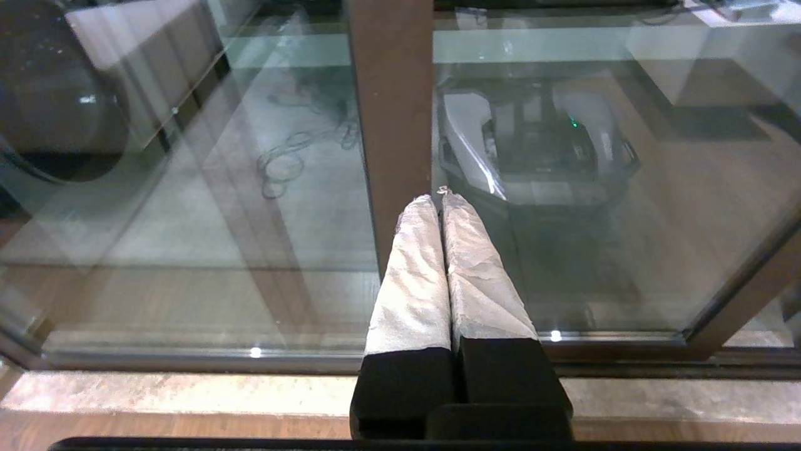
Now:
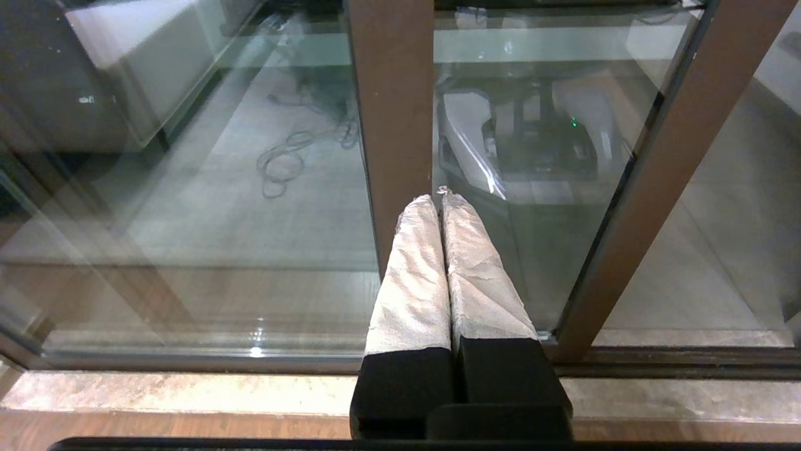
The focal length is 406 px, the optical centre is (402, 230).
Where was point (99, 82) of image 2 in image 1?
[99, 83]
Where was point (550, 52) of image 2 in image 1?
[550, 53]
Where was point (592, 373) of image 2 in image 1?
[592, 373]
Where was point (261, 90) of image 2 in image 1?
[261, 91]
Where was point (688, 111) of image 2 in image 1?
[688, 112]
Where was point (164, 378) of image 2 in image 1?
[164, 379]
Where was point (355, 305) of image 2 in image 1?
[355, 305]
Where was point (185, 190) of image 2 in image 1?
[185, 191]
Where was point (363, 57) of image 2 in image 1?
[364, 58]
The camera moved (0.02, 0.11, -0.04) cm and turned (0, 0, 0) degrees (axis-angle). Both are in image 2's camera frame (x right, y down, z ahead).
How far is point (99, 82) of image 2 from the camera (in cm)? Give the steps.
Same point in image 1: (99, 83)
Lens distortion: small
Corrected for the turn = (99, 83) rotated by (0, 0, 0) degrees = (99, 83)
Parallax in y = 83 - 82 = 1 px, too small to triangulate
Depth by eye: about 46.2 cm
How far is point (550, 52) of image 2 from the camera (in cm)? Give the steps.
Same point in image 1: (550, 53)
Lens distortion: small
Corrected for the turn = (550, 53) rotated by (0, 0, 0) degrees = (550, 53)
Parallax in y = 53 - 52 = 1 px, too small to triangulate
Depth by eye: about 44.7 cm
